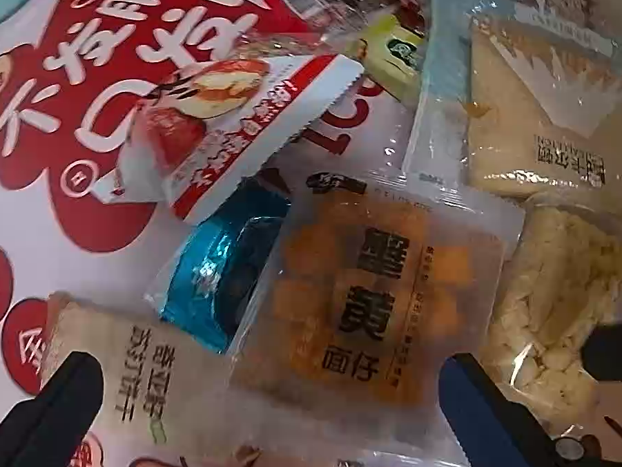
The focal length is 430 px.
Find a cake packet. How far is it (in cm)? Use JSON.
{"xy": [552, 297], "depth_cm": 13.7}
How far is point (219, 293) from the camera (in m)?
0.18
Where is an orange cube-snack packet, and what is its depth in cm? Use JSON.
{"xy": [359, 304], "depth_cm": 14.2}
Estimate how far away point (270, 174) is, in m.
0.22
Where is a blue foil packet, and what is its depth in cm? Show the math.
Position in the image: (221, 276)
Edges: (189, 334), (257, 179)
Apparent span = √((257 - 189)² + (334 - 179)²) = 169 px
Real span ≈ 7.5 cm
Distance = focal length × real span / apparent span = 430 × 7.5 / 169 = 19.1 cm
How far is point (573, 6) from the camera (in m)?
0.17
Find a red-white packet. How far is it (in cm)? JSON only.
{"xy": [228, 124], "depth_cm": 15.3}
